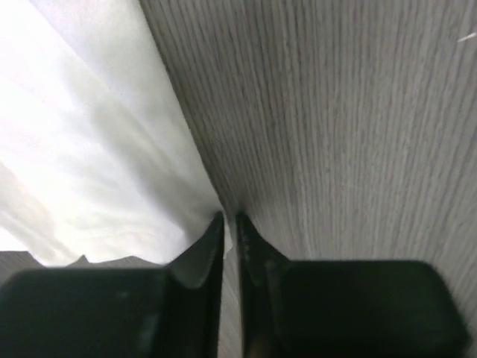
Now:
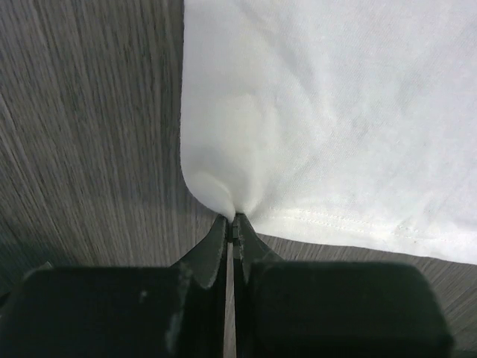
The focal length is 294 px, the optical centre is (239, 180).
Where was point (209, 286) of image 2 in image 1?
on the gripper
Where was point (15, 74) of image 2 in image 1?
out of view
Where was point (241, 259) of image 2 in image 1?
on the gripper
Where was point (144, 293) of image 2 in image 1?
on the gripper
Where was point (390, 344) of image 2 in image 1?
on the gripper
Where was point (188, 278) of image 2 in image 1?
on the gripper
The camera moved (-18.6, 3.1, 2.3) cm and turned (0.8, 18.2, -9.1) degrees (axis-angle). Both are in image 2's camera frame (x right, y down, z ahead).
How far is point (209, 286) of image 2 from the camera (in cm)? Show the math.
Match in image 1: it moves with the camera, so can't triangulate
Depth: about 4.2 cm
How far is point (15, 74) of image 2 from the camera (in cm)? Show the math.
Match in image 1: out of view, so can't triangulate
Depth: about 10.7 cm
